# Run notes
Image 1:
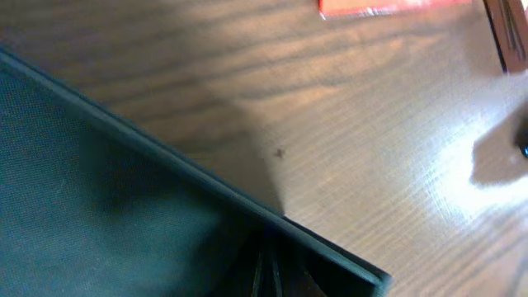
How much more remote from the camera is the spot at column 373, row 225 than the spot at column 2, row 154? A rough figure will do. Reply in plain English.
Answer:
The range offset of the spot at column 373, row 225 beyond the spot at column 2, row 154 is 2 inches.
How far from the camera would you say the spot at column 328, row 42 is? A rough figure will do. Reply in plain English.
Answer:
The distance between the lens and the spot at column 328, row 42 is 6 inches.
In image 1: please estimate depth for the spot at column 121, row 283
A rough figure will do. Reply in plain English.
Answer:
The depth of the spot at column 121, row 283 is 5 inches.
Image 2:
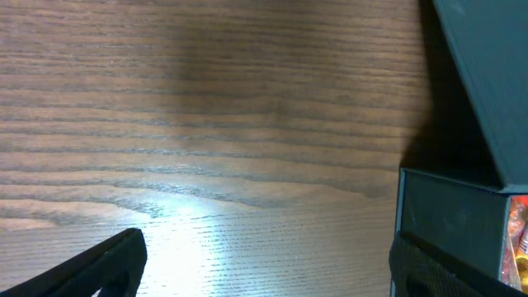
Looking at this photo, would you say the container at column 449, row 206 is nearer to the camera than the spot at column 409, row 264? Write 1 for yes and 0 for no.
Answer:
0
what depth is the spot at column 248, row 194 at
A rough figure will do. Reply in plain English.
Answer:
From the viewpoint of this photo, the spot at column 248, row 194 is 8 inches away.
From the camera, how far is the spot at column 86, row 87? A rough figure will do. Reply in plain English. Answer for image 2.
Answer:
Seen from the camera, the spot at column 86, row 87 lies at a depth of 7 inches.
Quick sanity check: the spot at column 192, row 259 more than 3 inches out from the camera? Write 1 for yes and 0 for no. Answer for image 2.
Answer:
1
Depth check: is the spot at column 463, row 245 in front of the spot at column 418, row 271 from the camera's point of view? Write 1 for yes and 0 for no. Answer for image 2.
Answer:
0
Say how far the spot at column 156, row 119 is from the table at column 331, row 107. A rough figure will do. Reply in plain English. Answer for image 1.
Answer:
The 3D distance between the spot at column 156, row 119 and the table at column 331, row 107 comes to 4 inches.
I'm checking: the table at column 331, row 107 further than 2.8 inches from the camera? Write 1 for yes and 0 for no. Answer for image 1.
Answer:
1
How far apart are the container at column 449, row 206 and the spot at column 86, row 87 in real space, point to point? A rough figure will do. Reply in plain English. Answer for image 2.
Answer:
The distance separating the container at column 449, row 206 and the spot at column 86, row 87 is roughly 10 inches.
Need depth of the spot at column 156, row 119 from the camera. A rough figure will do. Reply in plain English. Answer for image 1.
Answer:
The spot at column 156, row 119 appears at a camera distance of 5 inches.
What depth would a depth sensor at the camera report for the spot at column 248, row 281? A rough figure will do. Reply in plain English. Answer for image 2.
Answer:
The camera sees the spot at column 248, row 281 at a depth of 8 inches.
